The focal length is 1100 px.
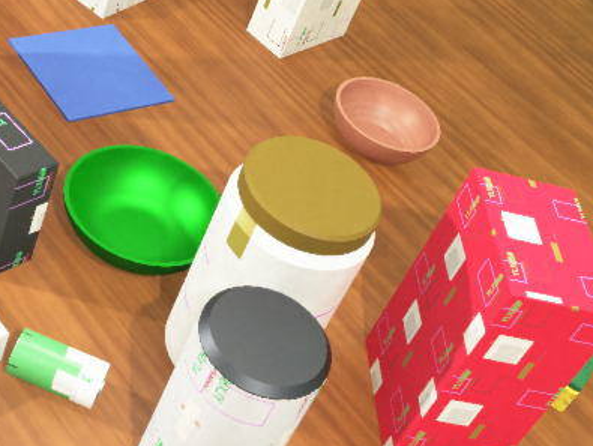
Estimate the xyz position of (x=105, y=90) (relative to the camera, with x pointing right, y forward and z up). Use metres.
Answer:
(-0.139, 0.790, 0.096)

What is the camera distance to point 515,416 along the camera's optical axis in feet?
2.028

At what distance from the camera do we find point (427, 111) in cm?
86.7

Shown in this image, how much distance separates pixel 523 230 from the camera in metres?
0.585

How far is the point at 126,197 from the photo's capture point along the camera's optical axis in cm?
71.6

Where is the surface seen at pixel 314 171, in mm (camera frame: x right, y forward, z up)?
(9, 578, 27)

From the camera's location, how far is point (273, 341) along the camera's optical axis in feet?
1.686

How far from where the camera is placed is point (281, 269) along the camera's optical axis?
556 millimetres

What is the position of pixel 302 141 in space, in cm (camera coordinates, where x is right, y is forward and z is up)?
(0.3, 59.2, 4.4)

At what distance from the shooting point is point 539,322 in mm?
562

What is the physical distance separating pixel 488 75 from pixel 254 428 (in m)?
0.577

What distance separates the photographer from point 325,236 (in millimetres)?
546

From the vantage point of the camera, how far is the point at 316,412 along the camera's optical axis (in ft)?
2.152
